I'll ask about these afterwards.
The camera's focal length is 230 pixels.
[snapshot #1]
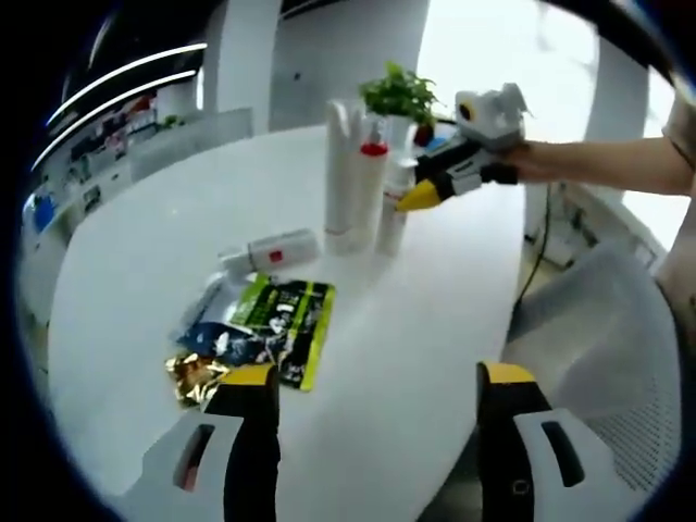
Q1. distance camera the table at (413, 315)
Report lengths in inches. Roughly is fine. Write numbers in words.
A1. Nine inches

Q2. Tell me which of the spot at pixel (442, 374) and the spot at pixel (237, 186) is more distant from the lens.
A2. The spot at pixel (237, 186)

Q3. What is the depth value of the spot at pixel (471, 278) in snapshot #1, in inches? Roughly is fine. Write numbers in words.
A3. Eleven inches

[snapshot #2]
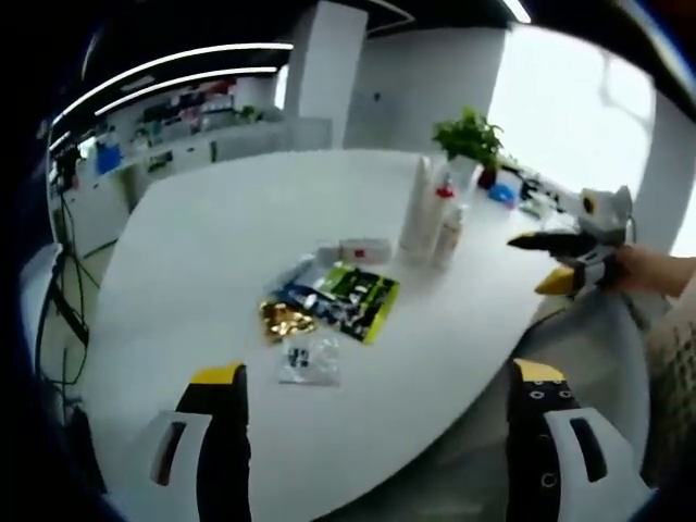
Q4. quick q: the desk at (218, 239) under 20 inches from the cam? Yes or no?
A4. Yes

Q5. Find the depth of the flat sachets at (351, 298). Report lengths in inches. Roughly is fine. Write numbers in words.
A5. Twelve inches

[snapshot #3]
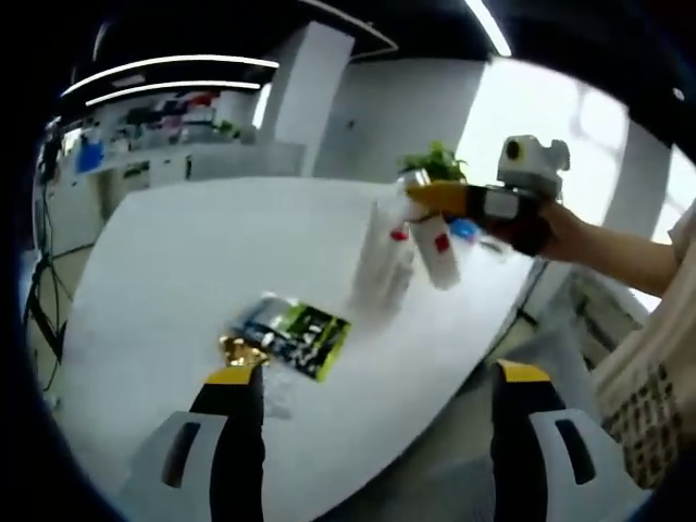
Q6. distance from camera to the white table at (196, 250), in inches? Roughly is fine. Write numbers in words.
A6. Sixteen inches

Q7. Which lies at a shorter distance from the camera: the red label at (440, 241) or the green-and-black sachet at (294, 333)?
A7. The red label

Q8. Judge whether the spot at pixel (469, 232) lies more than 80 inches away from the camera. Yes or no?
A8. No

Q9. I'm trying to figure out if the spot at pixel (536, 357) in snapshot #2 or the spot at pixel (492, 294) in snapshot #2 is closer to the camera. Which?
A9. The spot at pixel (536, 357) in snapshot #2

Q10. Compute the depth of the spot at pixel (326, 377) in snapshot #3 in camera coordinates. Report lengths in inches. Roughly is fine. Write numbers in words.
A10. Eleven inches

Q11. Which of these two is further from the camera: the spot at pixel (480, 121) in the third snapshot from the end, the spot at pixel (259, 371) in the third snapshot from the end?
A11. The spot at pixel (480, 121) in the third snapshot from the end

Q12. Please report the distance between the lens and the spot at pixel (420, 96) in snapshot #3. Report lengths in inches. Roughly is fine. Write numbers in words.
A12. Eighty-six inches

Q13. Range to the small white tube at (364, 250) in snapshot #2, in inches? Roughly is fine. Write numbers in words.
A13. Fifteen inches

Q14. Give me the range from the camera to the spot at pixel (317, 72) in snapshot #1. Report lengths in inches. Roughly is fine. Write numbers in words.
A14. Eighty inches

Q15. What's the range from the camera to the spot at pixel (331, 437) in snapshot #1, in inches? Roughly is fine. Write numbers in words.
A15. Five inches

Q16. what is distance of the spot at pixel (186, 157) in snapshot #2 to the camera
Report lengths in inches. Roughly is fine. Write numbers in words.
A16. Fifty-five inches

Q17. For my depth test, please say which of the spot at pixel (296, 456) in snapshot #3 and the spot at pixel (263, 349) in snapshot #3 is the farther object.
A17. The spot at pixel (263, 349) in snapshot #3

